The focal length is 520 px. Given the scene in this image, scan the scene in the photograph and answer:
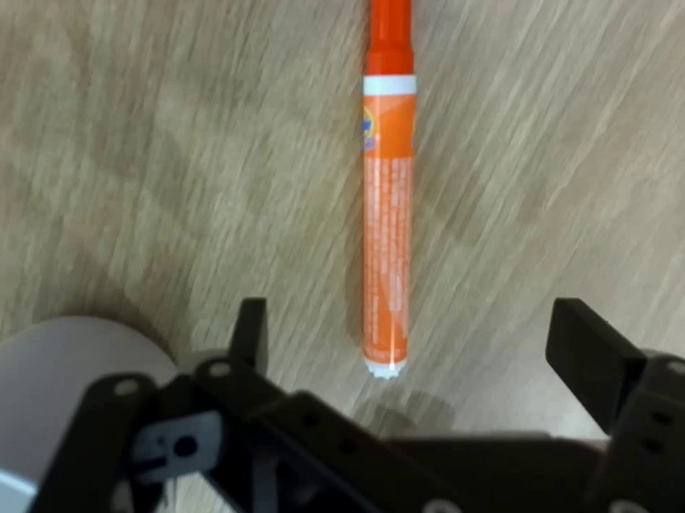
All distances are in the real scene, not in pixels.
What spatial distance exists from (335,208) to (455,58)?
0.201 ft

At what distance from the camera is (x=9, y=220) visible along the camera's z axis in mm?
174

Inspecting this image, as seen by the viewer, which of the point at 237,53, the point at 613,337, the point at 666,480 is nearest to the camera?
the point at 666,480

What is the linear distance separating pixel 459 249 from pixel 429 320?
0.029 metres

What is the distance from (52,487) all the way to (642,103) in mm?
194

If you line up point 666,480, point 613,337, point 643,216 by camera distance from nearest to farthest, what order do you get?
point 666,480, point 613,337, point 643,216

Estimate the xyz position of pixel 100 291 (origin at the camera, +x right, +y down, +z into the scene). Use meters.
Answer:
(-0.088, 0.013, 0.185)

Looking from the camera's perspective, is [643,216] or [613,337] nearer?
[613,337]

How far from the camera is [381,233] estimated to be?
169 mm

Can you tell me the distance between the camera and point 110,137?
6.59 inches

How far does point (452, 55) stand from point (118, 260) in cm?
13.2

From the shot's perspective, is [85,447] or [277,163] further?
[277,163]

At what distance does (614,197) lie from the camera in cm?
18.8

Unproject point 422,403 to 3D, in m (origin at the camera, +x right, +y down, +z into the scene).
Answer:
(0.031, 0.059, 0.211)

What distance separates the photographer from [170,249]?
0.181 m

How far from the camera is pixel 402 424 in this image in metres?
0.213

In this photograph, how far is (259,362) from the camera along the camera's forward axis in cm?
13.1

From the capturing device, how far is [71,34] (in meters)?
0.157

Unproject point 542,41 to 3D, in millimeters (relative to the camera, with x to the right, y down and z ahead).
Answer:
(62, -68, 169)

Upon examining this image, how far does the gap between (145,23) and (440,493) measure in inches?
6.02

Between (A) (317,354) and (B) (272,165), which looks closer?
(B) (272,165)

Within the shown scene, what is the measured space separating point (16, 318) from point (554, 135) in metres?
0.201

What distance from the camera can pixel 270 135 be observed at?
0.171 meters
